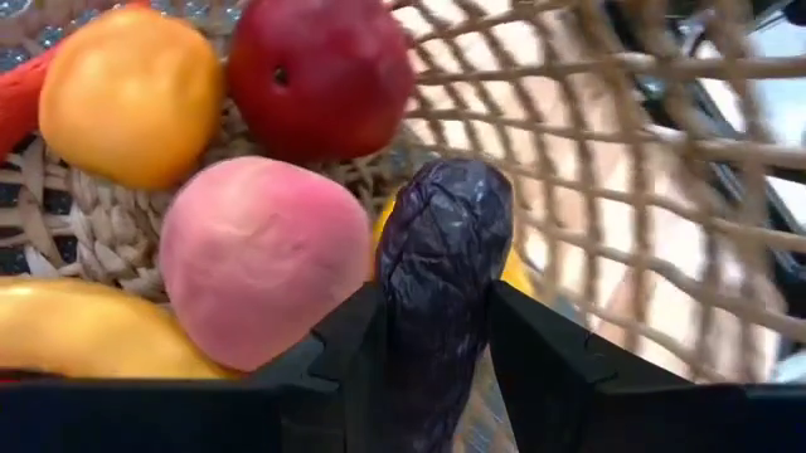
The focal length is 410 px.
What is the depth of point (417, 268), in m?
0.093
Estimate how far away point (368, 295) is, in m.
0.092
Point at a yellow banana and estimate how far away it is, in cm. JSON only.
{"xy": [87, 334], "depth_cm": 12.6}
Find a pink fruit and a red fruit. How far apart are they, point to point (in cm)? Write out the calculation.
Pink fruit: pixel (258, 257), depth ≈ 12.1 cm
Red fruit: pixel (320, 69), depth ≈ 14.5 cm
Offset across the image ≈ 6.7 cm
Depth offset = 14.5 - 12.1 = 2.4 cm
Straight-line distance = √(offset across the image² + depth offset²) = √(6.7² + 2.4²) = 7.1 cm
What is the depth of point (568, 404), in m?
0.062
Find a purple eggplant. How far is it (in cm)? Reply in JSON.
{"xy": [440, 272], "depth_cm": 9.2}
